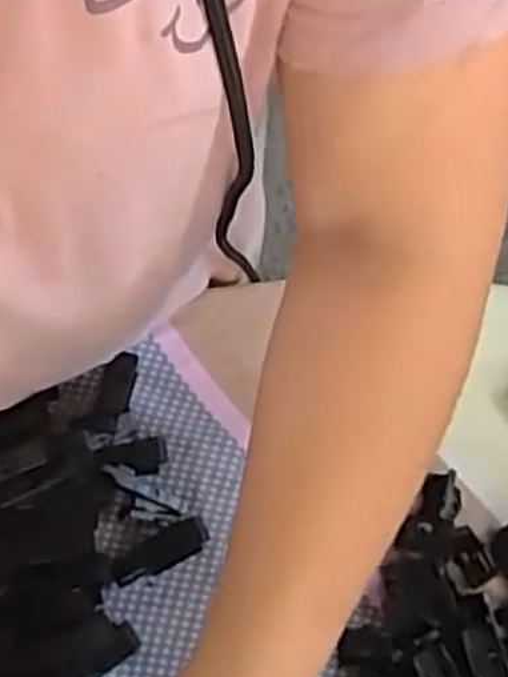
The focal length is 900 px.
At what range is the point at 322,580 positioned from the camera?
31.6 centimetres

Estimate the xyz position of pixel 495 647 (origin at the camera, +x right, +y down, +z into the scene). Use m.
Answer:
(0.113, 0.145, 0.460)

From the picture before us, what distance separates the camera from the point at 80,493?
46.0cm

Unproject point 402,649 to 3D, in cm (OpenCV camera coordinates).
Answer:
(6.9, 14.6, 45.3)

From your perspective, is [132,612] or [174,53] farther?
[132,612]

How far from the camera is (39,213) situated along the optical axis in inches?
10.29

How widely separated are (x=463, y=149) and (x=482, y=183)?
13 mm

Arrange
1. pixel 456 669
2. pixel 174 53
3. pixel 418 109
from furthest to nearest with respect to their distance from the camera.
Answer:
pixel 456 669
pixel 418 109
pixel 174 53

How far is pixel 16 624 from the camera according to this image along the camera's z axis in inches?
17.01

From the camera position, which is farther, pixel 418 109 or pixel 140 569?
pixel 140 569

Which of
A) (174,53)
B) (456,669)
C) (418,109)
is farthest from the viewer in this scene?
(456,669)

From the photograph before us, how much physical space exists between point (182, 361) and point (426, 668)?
7.53 inches

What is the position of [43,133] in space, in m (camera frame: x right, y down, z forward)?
(-0.055, -0.054, 0.230)

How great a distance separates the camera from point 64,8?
200 mm

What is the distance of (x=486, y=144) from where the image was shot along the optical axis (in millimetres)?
297

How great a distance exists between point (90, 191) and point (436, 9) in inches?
4.22

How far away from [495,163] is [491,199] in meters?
0.012

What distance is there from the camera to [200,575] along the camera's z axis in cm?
47.1

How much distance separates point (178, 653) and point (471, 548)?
156 mm

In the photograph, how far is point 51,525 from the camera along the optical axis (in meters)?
0.451

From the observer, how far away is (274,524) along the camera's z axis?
12.84 inches

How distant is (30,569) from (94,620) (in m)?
0.039
